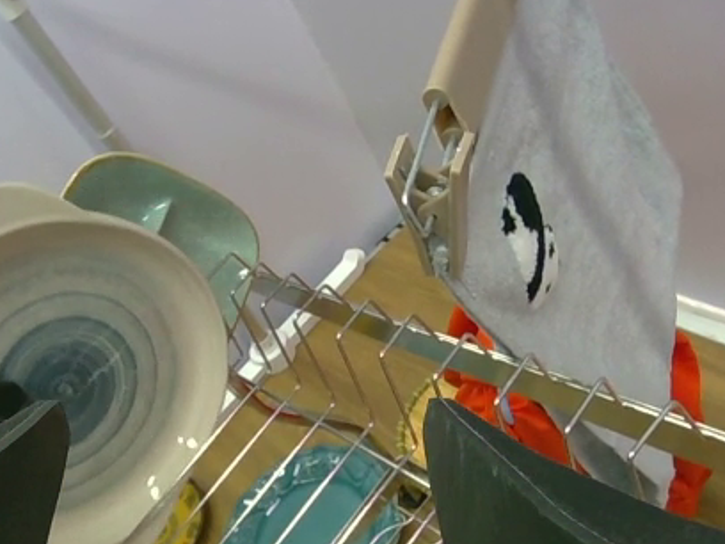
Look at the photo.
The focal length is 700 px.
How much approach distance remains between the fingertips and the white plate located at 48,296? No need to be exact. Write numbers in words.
Fourteen centimetres
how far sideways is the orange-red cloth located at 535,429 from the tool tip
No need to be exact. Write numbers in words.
Right fourteen centimetres
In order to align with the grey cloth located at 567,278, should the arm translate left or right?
Right
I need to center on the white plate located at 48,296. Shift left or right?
Left
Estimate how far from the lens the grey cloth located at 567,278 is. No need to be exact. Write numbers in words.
Thirty-five centimetres
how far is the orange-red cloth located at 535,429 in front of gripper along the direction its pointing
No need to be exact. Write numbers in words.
Ten centimetres
